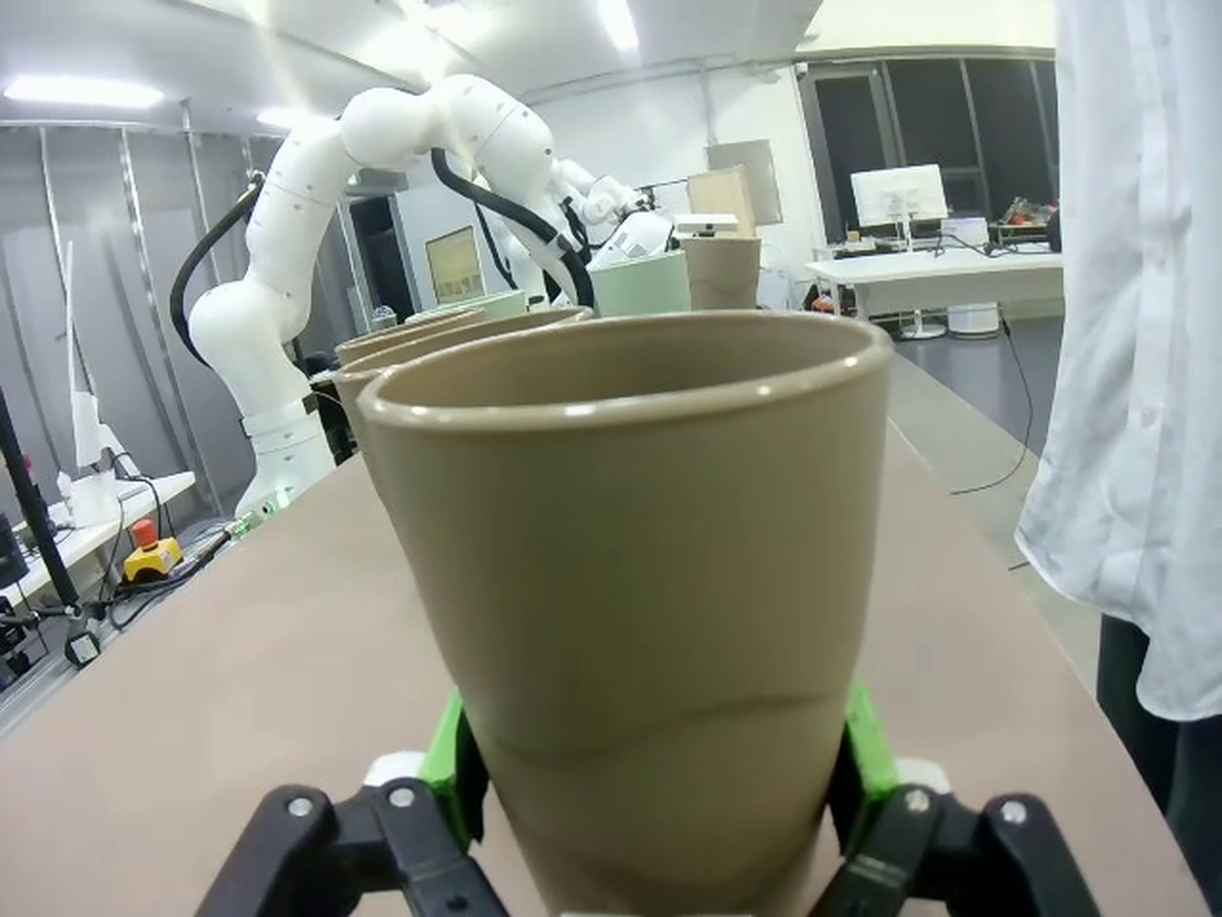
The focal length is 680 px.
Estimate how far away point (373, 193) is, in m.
5.061
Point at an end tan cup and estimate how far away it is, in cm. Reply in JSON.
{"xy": [634, 501], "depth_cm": 6.4}
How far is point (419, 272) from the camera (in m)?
5.271
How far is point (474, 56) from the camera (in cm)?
423.7
